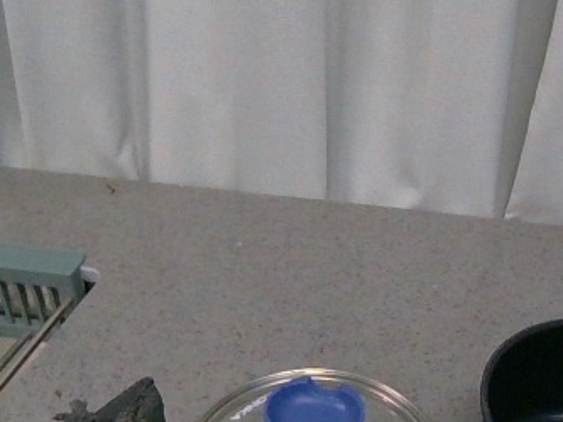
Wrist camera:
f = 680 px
Of the two, the spot at (550, 220) and the spot at (56, 395), the one nearest the camera is the spot at (56, 395).
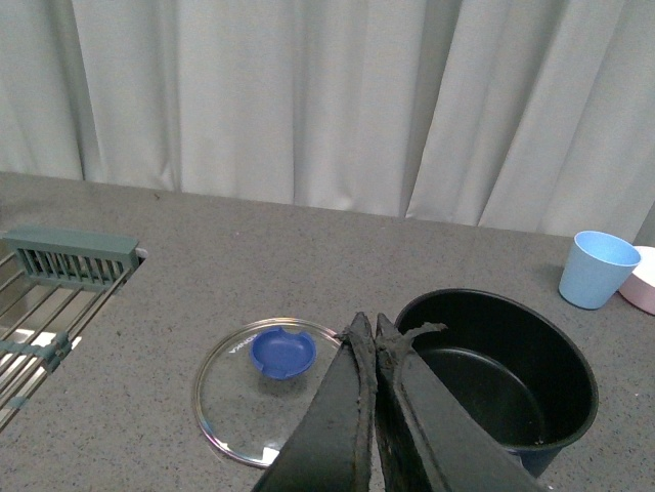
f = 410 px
Of the two, the spot at (292, 444) and the spot at (303, 333), the one nearest the camera is the spot at (292, 444).
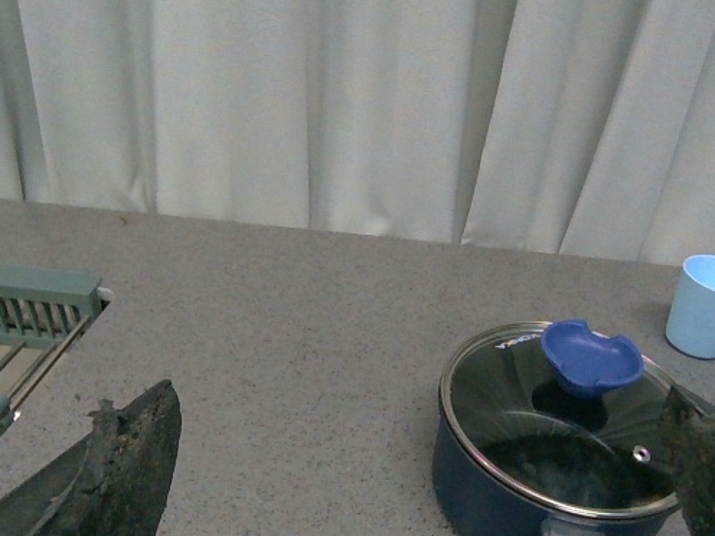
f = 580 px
Of the two, the spot at (437, 320) and the spot at (698, 473), the one nearest the camera is the spot at (698, 473).
